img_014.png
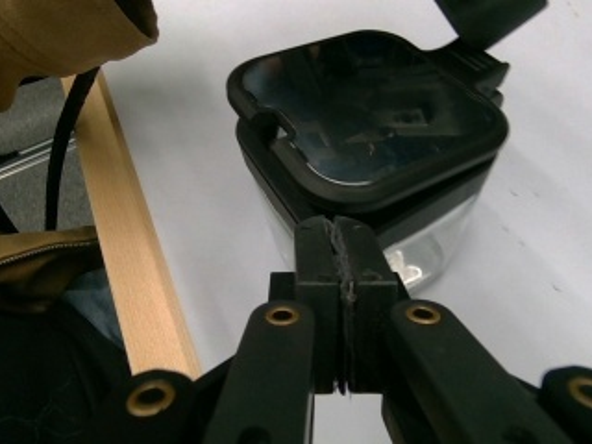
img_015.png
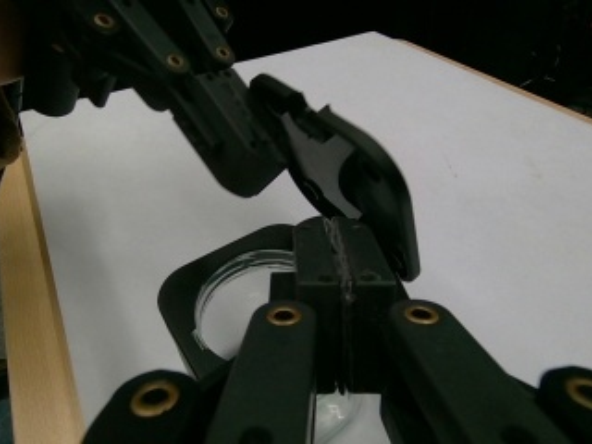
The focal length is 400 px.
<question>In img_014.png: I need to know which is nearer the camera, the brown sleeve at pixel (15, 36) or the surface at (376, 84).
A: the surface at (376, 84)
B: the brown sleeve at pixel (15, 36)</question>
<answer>A: the surface at (376, 84)</answer>
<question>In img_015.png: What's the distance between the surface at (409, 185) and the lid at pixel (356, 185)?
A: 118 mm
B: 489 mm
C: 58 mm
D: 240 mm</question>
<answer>D: 240 mm</answer>
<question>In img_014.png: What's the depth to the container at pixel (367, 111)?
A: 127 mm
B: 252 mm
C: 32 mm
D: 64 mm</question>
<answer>A: 127 mm</answer>
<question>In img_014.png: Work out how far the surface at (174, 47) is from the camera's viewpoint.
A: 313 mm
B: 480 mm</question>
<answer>A: 313 mm</answer>
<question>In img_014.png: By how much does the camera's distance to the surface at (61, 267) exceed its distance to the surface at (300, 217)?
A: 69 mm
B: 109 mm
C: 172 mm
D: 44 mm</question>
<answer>C: 172 mm</answer>
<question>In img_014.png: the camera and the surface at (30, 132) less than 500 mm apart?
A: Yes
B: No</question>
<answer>B: No</answer>
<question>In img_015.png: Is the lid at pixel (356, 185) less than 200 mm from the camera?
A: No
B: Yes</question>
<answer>B: Yes</answer>
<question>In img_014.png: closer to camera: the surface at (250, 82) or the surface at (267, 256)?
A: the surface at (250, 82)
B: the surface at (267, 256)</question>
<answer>A: the surface at (250, 82)</answer>
